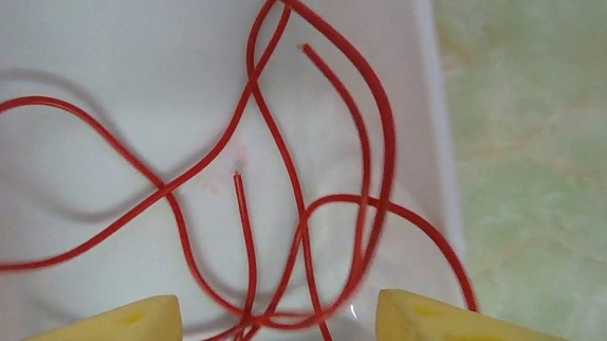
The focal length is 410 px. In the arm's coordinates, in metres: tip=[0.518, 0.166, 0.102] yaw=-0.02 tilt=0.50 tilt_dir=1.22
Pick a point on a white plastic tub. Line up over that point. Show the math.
White plastic tub: pixel (143, 47)
Going straight down, the gripper lands at: (244, 245)
Error right in the picture ≈ -0.040 m
Error up in the picture ≈ 0.082 m
Picture right, in the arm's axes = (cos(yaw), sin(yaw)) = (cos(-0.02), sin(-0.02)) = (1.000, -0.020)
Picture up, in the arm's axes = (-sin(yaw), cos(yaw)) = (0.020, 1.000)
Move = error right · picture right + error up · picture up = -0.040 · (1.000, -0.020) + 0.082 · (0.020, 1.000) = (-0.038, 0.083) m
Target = tip + move = (0.518, 0.166) + (-0.038, 0.083) = (0.480, 0.249) m
Length of the move = √((-0.038)² + 0.083²) = 0.091 m
Lined up to begin with (within 0.02 m)? 0.091 ≥ 0.02, so no
